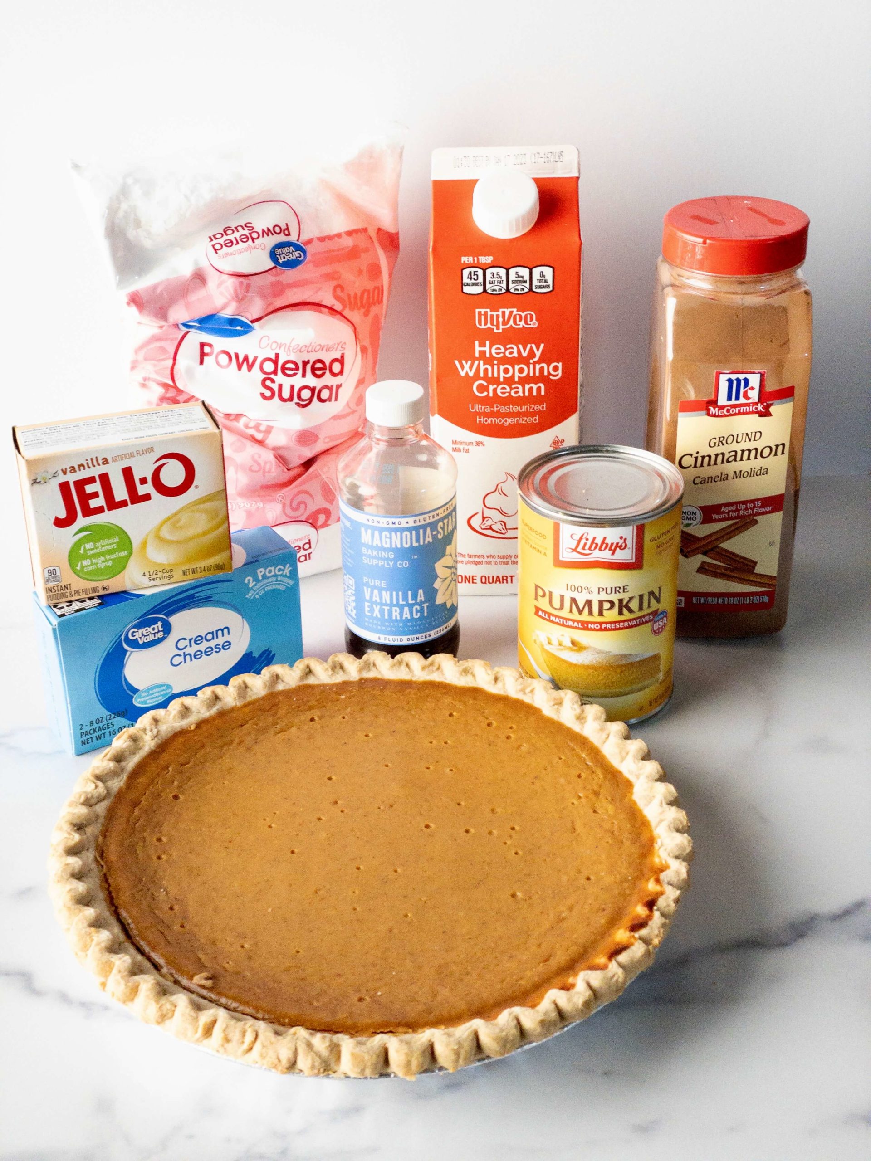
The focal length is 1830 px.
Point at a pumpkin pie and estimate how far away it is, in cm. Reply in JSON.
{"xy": [372, 863], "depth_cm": 77.1}
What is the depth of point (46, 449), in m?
0.80
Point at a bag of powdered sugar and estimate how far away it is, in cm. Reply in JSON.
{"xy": [259, 314], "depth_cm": 92.4}
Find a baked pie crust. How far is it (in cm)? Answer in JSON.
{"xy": [352, 1048], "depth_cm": 68.6}
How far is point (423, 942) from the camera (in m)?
0.74
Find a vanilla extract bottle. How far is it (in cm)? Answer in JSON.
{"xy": [398, 531], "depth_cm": 85.9}
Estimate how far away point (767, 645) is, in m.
0.94
